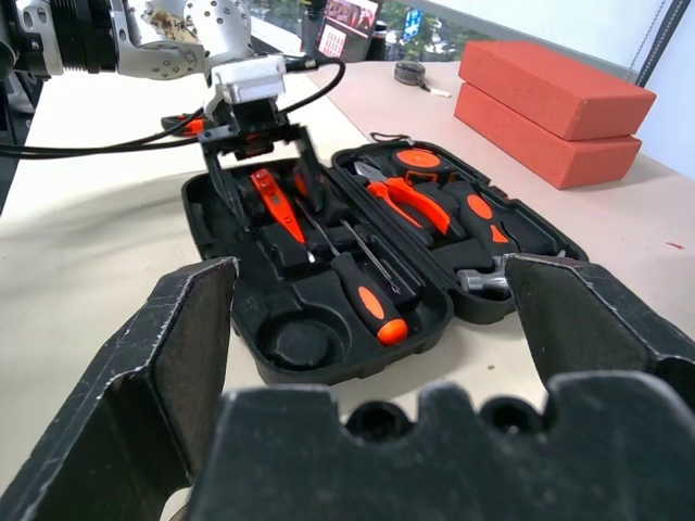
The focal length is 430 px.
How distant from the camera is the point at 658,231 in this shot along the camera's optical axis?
0.486 metres

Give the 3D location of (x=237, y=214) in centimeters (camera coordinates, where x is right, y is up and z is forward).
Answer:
(-8.6, 3.6, 34.9)

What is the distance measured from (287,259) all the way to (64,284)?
0.540 feet

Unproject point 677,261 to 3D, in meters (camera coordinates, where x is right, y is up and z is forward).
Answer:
(0.347, -0.002, 0.441)

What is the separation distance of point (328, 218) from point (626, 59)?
28.69 inches

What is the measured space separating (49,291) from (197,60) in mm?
215

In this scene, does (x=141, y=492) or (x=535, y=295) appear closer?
(x=141, y=492)

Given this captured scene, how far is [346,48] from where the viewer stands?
1006 millimetres

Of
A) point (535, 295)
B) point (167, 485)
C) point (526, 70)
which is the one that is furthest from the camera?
point (526, 70)

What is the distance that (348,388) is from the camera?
0.886 feet

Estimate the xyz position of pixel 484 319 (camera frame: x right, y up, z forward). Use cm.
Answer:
(10.5, -4.5, 31.8)

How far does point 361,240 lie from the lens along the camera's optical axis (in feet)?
1.156

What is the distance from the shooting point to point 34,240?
1.125ft

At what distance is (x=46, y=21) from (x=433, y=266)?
0.326m

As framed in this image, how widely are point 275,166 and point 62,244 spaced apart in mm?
192

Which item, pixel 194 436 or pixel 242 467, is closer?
pixel 242 467

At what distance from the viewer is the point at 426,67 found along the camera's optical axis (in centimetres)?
92.0

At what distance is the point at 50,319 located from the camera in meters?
0.287

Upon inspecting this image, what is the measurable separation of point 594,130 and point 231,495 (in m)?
0.585

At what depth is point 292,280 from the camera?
1.062ft

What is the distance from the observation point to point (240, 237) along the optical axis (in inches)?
13.88

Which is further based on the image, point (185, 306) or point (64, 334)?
point (64, 334)

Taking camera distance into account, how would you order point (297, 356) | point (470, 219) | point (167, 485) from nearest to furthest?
point (167, 485)
point (297, 356)
point (470, 219)
